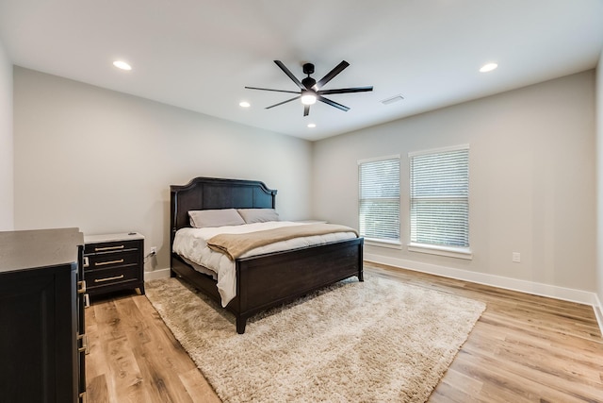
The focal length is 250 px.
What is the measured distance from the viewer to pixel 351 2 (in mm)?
1843

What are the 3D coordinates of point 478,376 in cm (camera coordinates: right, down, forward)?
(119, 117, 167)

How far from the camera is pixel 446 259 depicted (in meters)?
3.85

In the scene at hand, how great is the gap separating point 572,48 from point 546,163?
1.27m

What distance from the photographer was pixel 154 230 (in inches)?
143

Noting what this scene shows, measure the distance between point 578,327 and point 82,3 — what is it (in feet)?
16.3

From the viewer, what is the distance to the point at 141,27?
6.97ft

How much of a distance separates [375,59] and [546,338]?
2.98 meters

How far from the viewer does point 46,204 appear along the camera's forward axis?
9.43ft

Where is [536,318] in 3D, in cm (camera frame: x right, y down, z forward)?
(234, 116, 247)

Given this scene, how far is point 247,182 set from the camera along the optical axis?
4539mm

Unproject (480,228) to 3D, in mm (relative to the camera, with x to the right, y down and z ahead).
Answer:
(2553, 389, 3529)

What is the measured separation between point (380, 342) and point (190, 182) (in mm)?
3315

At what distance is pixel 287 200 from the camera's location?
5.46 m

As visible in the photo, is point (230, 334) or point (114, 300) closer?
point (230, 334)

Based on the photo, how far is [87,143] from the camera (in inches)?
123

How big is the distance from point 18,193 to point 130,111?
5.05ft

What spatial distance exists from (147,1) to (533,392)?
3.71 metres

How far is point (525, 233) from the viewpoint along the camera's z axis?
318 cm

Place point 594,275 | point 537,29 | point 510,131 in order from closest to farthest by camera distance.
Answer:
point 537,29, point 594,275, point 510,131

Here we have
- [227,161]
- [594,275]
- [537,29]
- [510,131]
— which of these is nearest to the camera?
[537,29]

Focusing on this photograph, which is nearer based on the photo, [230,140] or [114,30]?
[114,30]

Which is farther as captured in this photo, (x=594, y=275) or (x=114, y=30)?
(x=594, y=275)
